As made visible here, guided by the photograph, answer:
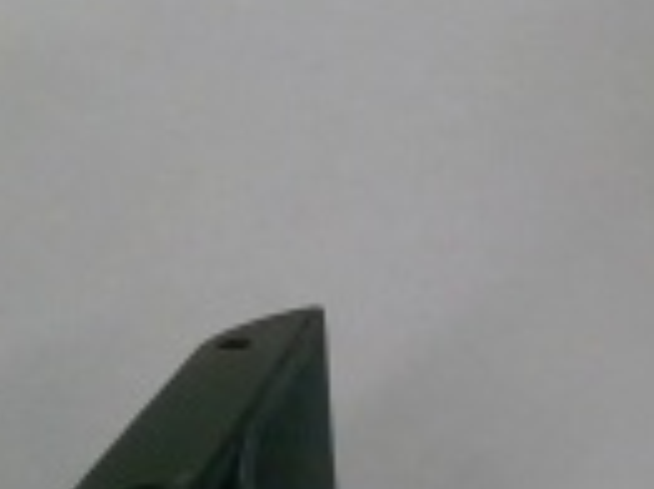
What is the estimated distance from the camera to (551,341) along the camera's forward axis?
174 millimetres

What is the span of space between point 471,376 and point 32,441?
0.06 metres

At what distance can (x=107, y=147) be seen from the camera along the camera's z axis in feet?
0.59

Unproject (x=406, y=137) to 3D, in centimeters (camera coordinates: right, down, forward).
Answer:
(1.5, -1.8, 19.3)

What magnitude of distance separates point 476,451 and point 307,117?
2.59 inches

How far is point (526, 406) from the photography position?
0.17 metres

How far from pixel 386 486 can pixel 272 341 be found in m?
0.06

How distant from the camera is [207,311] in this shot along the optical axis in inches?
6.55

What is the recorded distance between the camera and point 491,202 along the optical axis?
7.43 inches

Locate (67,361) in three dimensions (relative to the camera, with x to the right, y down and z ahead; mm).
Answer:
(-35, 17, 158)

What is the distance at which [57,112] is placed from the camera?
0.599 ft

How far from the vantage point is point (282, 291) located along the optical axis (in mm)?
170

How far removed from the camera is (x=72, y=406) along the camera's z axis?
0.15 m

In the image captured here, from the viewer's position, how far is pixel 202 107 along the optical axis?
0.618 ft

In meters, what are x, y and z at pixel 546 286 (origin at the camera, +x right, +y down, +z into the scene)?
(0.037, 0.007, 0.180)

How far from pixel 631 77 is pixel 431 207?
0.189 feet

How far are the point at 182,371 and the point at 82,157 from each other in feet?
0.29

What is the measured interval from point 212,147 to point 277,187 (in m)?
0.01

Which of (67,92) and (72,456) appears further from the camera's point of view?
(67,92)
